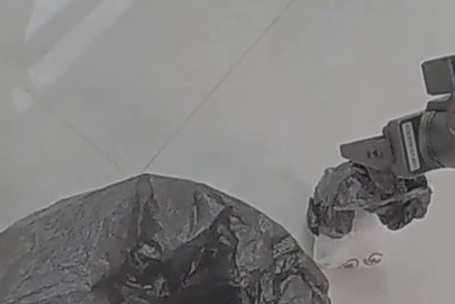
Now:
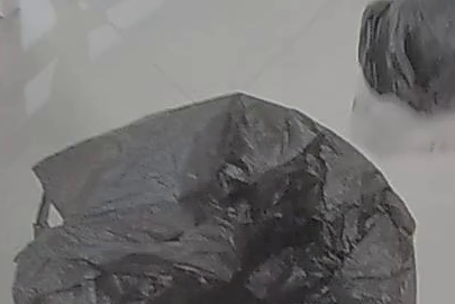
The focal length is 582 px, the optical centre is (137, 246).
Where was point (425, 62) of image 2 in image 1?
moved
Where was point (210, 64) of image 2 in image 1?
[131, 124]
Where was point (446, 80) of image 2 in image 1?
moved
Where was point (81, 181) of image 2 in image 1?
out of view
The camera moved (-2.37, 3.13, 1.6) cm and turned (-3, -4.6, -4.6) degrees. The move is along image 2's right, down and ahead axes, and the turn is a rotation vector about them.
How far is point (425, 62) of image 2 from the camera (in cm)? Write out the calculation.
In image 1: it moved, so can't triangulate
Estimated depth ≈ 24.3 cm
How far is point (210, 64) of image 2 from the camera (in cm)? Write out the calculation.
In image 1: (131, 124)
Lens distortion: too large to triangulate
Estimated depth ≈ 62.9 cm
